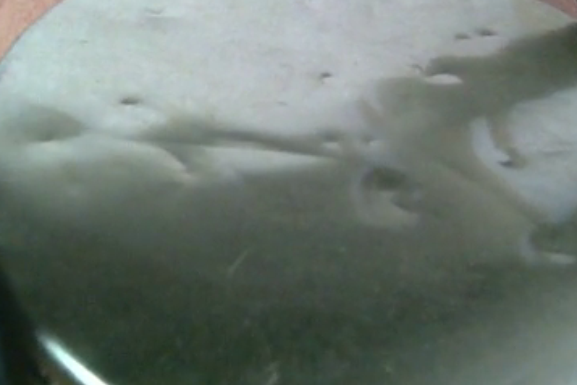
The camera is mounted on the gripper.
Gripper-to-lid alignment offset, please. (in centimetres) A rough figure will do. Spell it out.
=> Zero centimetres right / four centimetres up.
